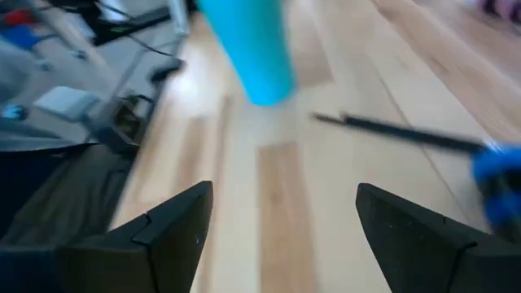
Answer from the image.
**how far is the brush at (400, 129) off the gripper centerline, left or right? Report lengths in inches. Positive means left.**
-4.1

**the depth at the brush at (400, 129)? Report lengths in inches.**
8.5

